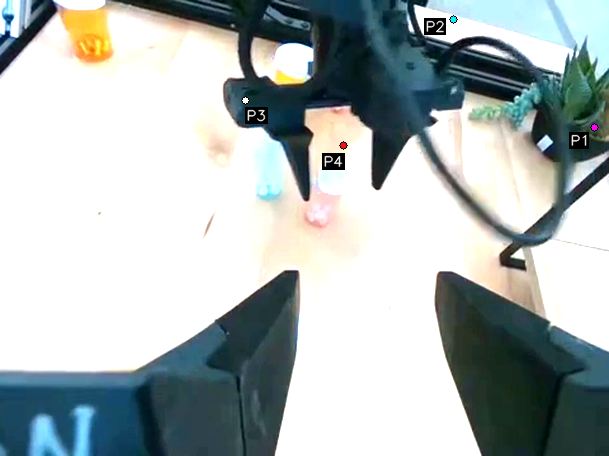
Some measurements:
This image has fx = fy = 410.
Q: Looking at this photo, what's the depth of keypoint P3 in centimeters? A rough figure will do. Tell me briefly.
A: Roughly 26 cm.
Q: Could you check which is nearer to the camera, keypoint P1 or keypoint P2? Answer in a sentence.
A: That would be keypoint P1.
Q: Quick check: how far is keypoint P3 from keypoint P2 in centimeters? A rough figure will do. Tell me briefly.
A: 53 cm or so.
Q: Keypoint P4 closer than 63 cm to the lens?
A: yes
